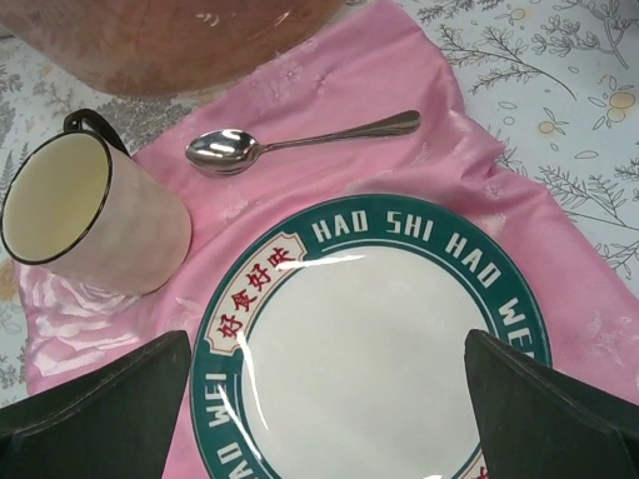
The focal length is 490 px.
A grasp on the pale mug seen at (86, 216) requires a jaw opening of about 8.1 centimeters.
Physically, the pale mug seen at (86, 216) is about 11.5 centimeters in length.
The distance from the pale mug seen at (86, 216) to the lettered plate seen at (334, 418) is 19.0 centimeters.
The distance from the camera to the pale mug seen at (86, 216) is 29.6 centimeters.
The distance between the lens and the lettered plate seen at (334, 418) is 27.2 centimeters.
